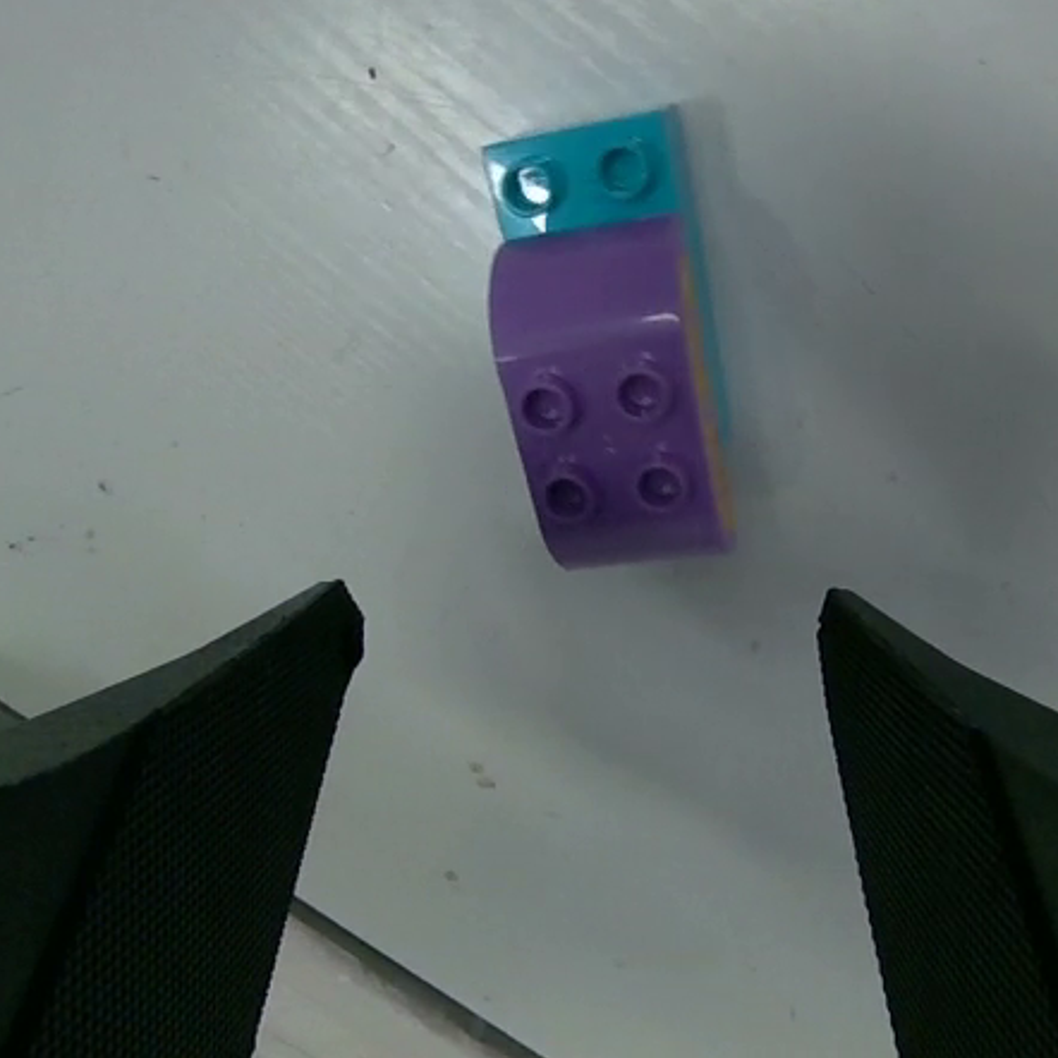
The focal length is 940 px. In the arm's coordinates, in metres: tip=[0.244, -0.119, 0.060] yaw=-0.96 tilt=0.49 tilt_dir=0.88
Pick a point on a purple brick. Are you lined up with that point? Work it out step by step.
Purple brick: at (592, 312)
Spot straight below the gripper: (599, 557)
Offset right in the image ≈ 0.000 m
Offset up in the image ≈ 0.043 m
Image right, in the arm's axes = (cos(yaw), sin(yaw)) = (cos(-0.96), sin(-0.96)) = (0.574, -0.819)
Image up, in the arm's axes = (-sin(yaw), cos(yaw)) = (0.819, 0.574)
Move = offset right × image right + offset up × image up = 0.000 × (0.574, -0.819) + 0.043 × (0.819, 0.574) = (0.035, 0.025) m
Goal = tip + move = (0.244, -0.119) + (0.035, 0.025) = (0.279, -0.094) m
Distance to move = √(0.035² + 0.025²) = 0.043 m
Lined up (within 0.02 m)? 0.043 ≥ 0.02, so no
